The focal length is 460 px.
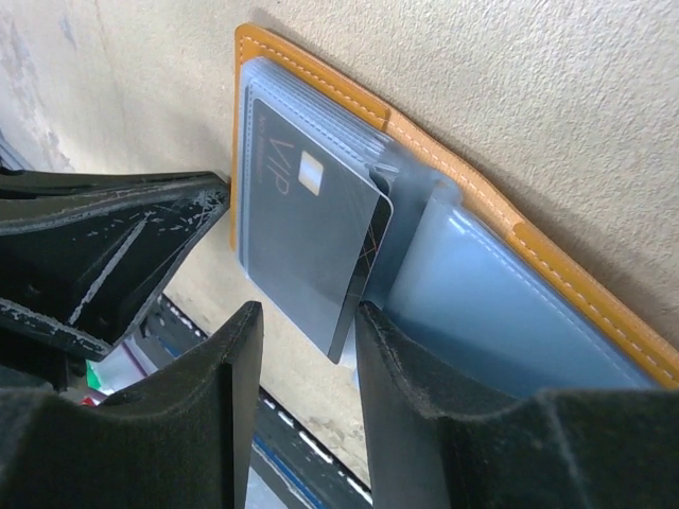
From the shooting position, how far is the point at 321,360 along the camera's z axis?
210 millimetres

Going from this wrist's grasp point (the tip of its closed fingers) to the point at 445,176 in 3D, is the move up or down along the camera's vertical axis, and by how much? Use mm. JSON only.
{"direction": "up", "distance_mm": 36}

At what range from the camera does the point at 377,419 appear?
98 millimetres

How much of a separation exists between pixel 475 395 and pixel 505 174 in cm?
5.4

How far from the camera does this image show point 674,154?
0.274ft

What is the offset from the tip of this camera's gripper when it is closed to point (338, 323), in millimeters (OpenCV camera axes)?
(10, 5, 3)

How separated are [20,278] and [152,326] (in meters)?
0.244

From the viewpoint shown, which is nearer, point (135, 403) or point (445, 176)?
point (135, 403)

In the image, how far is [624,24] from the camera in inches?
3.15

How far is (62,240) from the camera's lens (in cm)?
15.8

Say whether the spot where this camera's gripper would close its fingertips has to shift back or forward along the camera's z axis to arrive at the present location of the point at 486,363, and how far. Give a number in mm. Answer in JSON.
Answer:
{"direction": "back", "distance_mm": 31}

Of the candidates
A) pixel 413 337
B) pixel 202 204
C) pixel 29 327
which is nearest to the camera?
pixel 413 337

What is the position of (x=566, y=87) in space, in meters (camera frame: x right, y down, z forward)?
(0.043, -0.032, 0.090)

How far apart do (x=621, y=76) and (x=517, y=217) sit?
32mm

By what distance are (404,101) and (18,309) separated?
0.466 feet

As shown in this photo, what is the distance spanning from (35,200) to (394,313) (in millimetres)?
127

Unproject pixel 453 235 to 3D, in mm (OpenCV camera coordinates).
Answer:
(26, -4, 109)

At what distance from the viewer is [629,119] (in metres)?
0.086

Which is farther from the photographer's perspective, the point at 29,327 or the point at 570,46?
the point at 29,327

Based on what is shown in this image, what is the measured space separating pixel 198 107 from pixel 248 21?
2.13 inches

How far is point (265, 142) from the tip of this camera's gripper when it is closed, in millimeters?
54

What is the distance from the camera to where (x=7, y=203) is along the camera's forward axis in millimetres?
147

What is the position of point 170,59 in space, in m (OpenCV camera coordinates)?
(-0.069, -0.079, 0.185)

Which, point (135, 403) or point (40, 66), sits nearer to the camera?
point (135, 403)

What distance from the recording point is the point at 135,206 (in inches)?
6.56

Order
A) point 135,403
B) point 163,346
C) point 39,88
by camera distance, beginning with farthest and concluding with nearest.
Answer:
1. point 163,346
2. point 39,88
3. point 135,403

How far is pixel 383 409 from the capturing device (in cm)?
8.9
